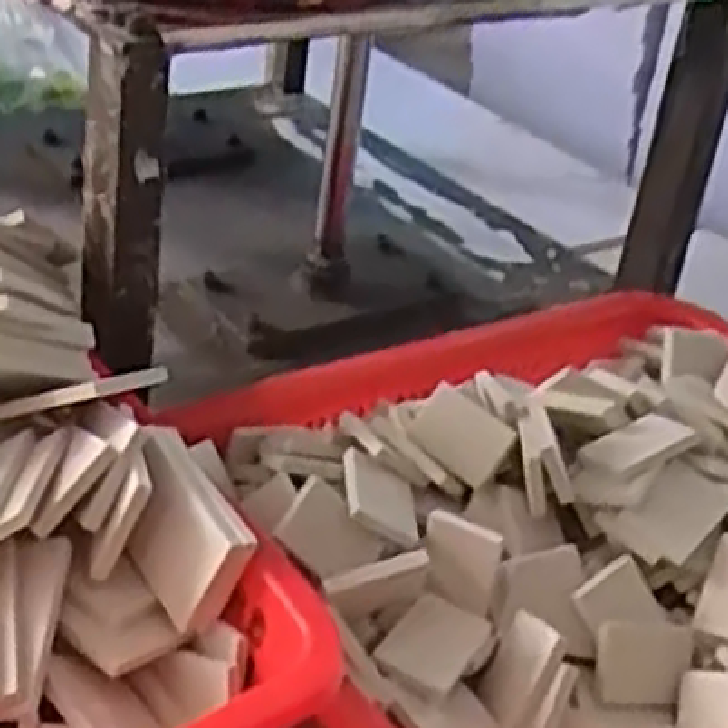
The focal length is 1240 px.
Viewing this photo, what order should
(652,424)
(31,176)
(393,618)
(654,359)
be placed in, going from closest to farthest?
(393,618) < (652,424) < (654,359) < (31,176)

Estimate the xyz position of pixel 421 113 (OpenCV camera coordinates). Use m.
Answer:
(0.061, -0.270, 1.337)

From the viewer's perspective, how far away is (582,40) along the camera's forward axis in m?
1.562

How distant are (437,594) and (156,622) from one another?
14.4 centimetres

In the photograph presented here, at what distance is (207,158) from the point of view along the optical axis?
45.49 inches

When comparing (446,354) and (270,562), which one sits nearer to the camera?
(270,562)

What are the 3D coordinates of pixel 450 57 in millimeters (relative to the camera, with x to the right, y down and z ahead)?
(139, -497, 2017)

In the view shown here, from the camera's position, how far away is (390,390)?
0.777 metres

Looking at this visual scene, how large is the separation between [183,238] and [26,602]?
0.514 m

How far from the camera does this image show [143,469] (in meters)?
0.582

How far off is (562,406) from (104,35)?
33.1 centimetres

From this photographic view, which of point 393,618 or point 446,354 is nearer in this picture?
point 393,618

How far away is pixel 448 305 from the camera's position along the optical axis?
38.21 inches

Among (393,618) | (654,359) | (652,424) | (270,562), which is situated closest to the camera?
(270,562)

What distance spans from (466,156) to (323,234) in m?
0.509

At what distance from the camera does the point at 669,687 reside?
0.654m

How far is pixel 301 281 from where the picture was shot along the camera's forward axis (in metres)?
0.929

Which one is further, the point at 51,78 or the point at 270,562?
the point at 51,78

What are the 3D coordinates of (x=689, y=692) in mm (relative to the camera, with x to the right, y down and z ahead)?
(157, 160, 645)

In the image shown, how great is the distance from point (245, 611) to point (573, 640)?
0.574ft

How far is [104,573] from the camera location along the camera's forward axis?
59.2cm

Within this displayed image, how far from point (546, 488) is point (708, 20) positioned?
0.381 meters

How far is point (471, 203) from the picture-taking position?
113.8 centimetres
